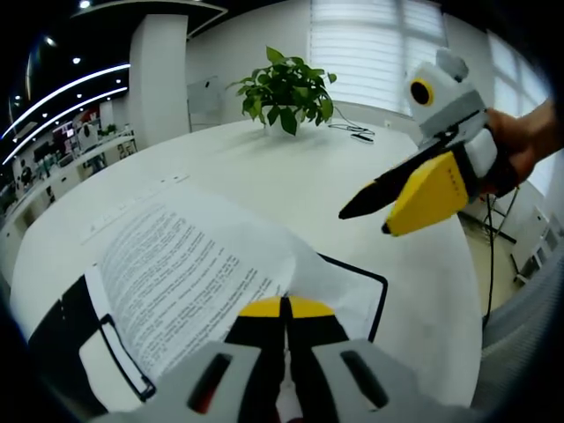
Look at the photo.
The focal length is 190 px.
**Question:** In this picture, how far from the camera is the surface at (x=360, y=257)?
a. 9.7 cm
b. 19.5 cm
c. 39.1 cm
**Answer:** b

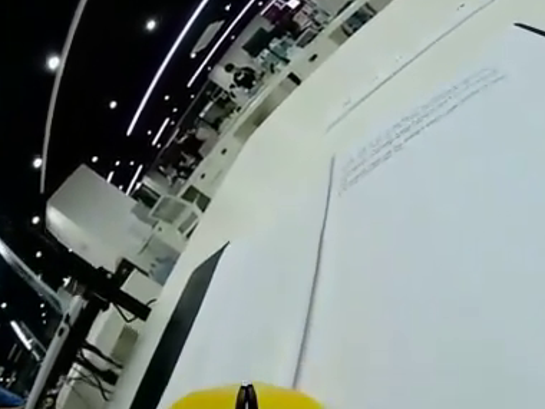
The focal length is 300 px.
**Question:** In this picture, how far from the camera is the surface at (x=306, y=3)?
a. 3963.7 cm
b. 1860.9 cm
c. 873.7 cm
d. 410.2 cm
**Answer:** d

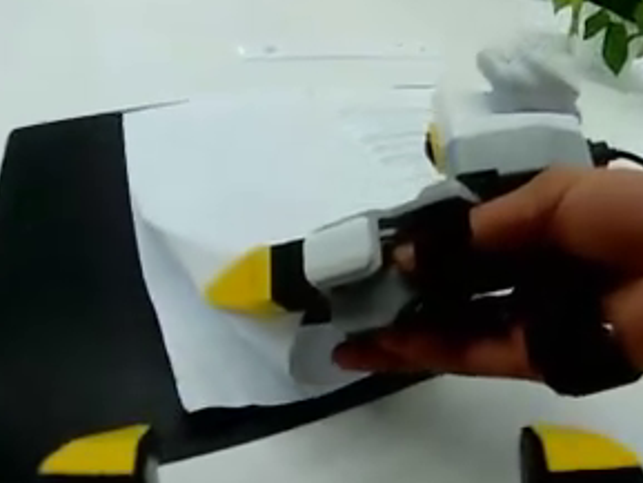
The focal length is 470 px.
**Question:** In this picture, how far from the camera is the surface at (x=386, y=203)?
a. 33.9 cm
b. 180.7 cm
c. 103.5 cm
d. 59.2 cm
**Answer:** a

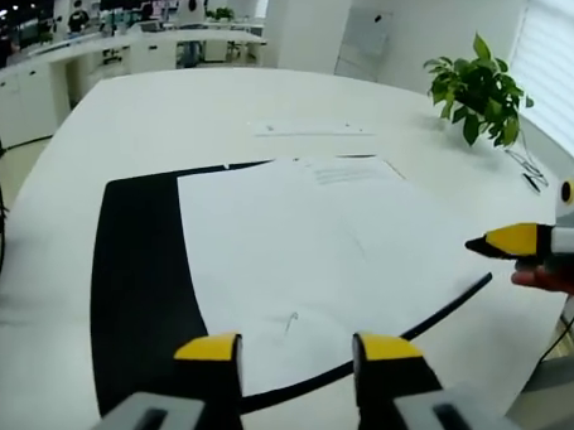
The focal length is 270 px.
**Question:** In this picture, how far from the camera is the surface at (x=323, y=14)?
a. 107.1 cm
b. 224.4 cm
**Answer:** b

